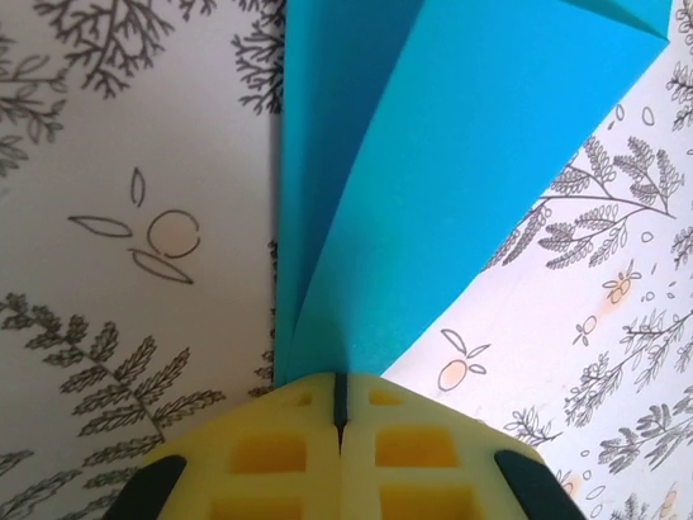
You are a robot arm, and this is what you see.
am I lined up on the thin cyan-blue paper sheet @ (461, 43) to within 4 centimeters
no

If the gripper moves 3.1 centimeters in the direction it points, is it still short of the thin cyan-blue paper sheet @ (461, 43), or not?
no

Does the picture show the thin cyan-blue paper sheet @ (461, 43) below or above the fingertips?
above

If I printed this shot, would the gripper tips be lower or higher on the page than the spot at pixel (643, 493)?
higher

